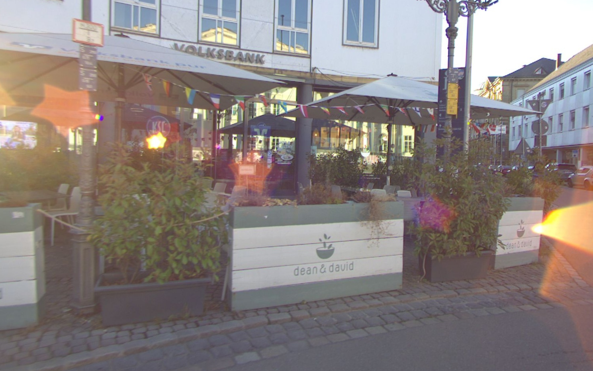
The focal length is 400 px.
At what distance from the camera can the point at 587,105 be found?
3951 centimetres

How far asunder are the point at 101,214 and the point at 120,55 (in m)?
2.41

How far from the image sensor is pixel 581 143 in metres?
40.7

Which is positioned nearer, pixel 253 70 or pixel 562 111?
pixel 253 70

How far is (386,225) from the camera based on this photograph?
8.22m

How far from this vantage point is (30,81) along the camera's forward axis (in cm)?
770

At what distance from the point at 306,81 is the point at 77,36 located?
976 cm

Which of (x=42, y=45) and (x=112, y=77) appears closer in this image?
(x=42, y=45)

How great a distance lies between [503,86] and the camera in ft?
237

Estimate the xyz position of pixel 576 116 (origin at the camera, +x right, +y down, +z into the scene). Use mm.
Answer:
(30911, -7286, 42477)

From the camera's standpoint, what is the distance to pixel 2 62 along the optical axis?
6.07 metres

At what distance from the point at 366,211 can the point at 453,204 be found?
1158 millimetres

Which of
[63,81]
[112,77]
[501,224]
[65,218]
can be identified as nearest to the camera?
[65,218]

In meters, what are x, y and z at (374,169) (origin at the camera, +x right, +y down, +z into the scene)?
(2.08, -0.42, 10.47)

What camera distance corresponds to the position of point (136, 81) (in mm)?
6851

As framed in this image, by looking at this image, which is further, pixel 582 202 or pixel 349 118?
pixel 582 202

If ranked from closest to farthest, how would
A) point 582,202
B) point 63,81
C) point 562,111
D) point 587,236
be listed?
point 63,81, point 587,236, point 582,202, point 562,111

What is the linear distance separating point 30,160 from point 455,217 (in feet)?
25.1

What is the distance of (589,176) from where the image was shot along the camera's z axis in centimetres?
2613

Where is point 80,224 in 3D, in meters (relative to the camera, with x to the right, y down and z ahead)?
(-1.97, 0.34, 3.68)

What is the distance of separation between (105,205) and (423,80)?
7193 millimetres

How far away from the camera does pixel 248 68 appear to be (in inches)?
227

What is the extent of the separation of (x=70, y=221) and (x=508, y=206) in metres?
5.28
